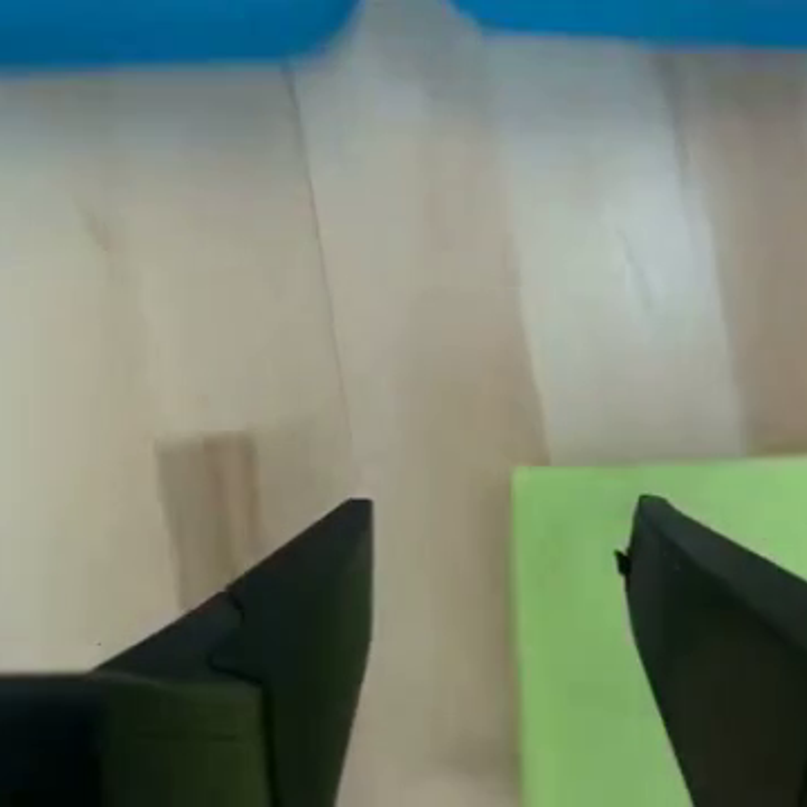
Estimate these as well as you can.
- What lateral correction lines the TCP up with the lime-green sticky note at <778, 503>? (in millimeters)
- Right: 62 mm.
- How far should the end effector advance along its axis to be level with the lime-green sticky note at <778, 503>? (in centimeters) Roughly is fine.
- About 4 cm.
